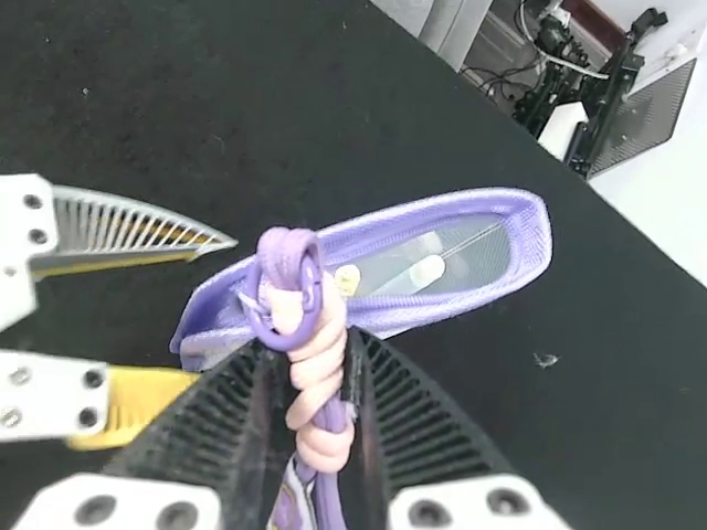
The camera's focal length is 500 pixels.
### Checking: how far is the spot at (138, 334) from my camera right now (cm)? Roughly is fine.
approx. 32 centimetres

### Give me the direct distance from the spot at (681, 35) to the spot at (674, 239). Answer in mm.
approx. 764 millimetres

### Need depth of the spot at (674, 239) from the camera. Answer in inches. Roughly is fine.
approx. 33 inches

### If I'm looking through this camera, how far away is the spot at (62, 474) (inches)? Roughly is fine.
approx. 11 inches

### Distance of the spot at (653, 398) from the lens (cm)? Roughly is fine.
approx. 44 centimetres

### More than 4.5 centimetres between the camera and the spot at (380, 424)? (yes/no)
yes

